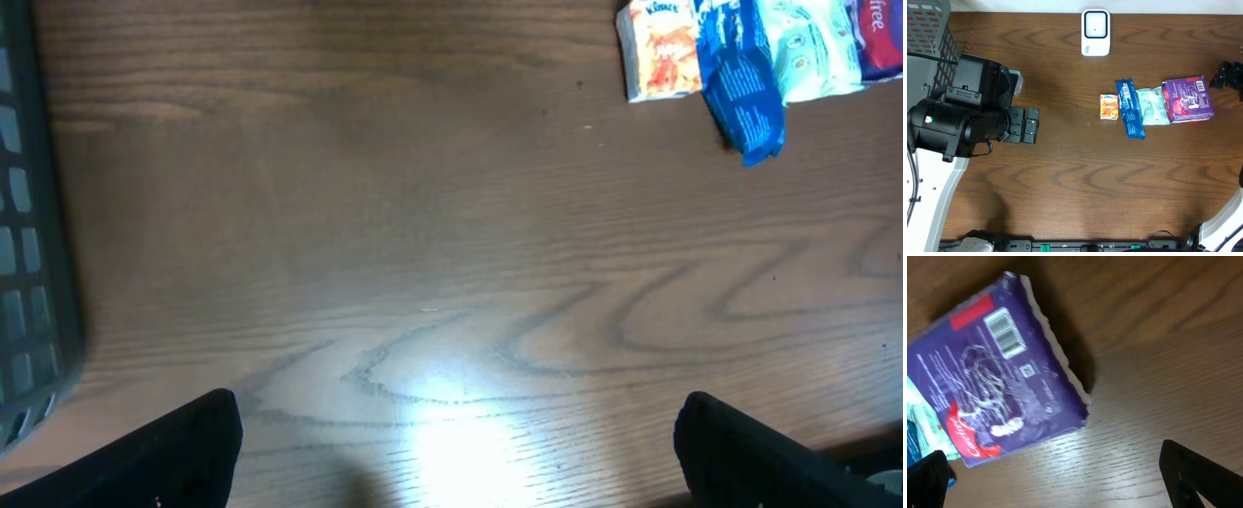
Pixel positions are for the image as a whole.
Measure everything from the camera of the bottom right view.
[INFO] horizontal and vertical fingertip correction for the purple packet at (993, 376): Left 41 millimeters and up 3 millimeters
[INFO] the purple packet at (993, 376) camera range: 173 millimeters
